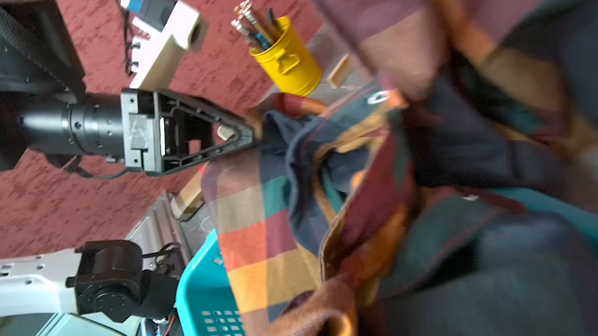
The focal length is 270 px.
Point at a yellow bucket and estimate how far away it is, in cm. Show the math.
Pixel: (286, 61)
Opposite edges: (269, 76), (305, 46)
Size in pixels = sqrt((305 - 269)**2 + (76 - 46)**2) = 47 px
True size ~ 8.7 cm
Depth = focal length * true size / size in pixels = 270 * 8.7 / 47 = 50.0 cm
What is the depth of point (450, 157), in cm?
19.8
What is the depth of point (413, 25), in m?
0.156
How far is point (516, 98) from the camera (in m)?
0.205
